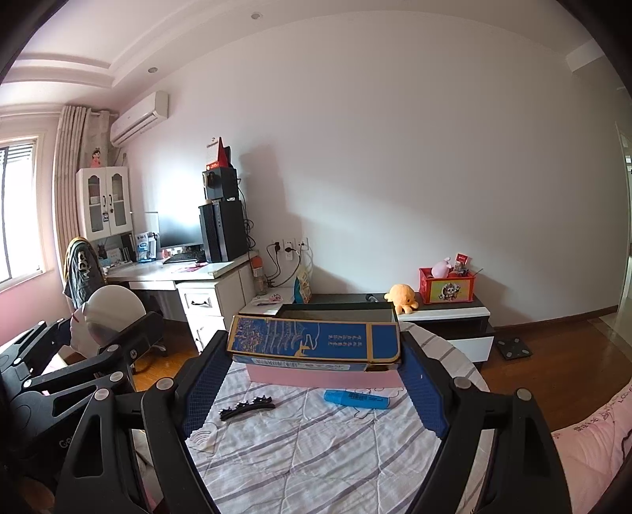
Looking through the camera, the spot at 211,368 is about 8.4 centimeters away.
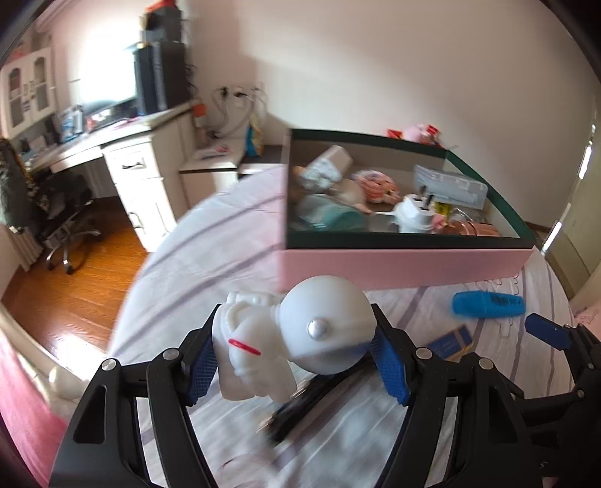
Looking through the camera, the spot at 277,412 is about 10.4 centimeters away.
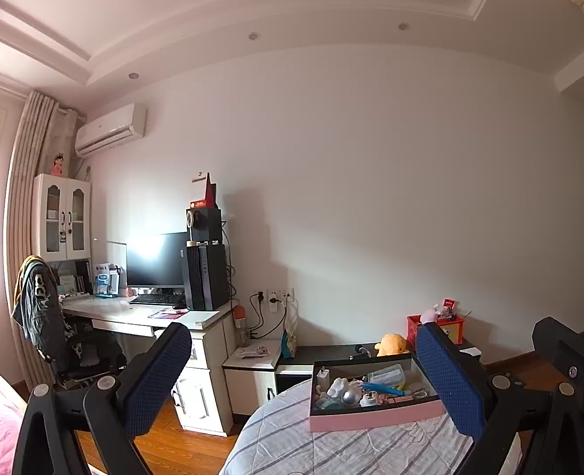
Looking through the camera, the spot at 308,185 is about 169.8 centimeters away.
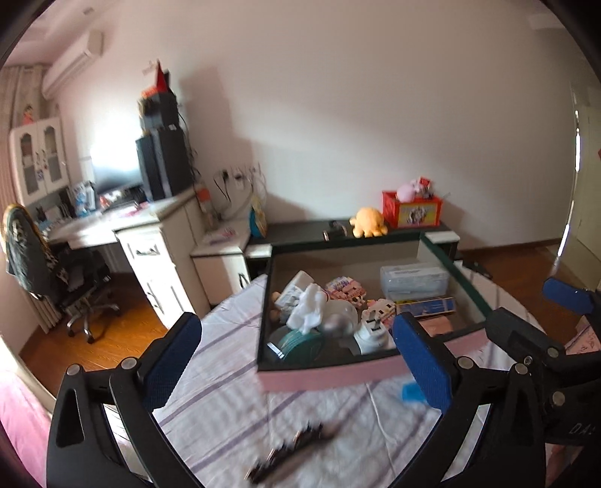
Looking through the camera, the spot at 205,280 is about 119.3 centimeters away.
